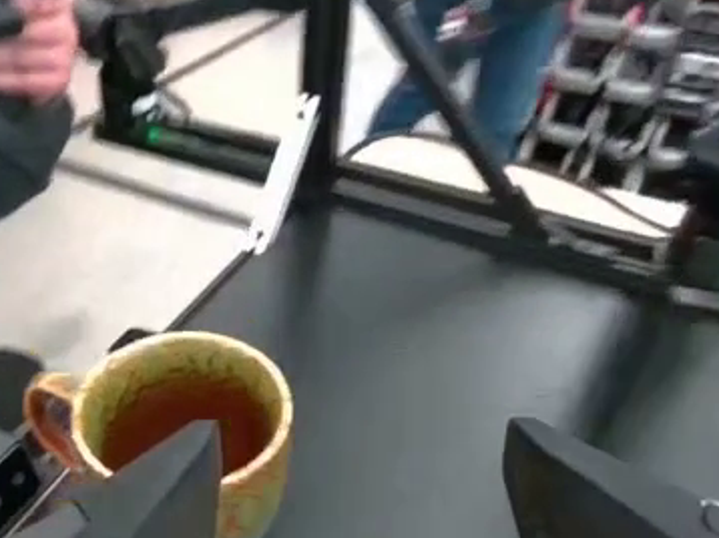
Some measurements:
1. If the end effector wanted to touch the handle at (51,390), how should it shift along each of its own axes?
left by 134 mm, down by 84 mm and forward by 198 mm
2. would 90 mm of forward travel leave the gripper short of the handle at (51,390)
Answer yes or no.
yes
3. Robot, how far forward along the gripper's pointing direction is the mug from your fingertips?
about 220 mm
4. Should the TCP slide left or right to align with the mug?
left
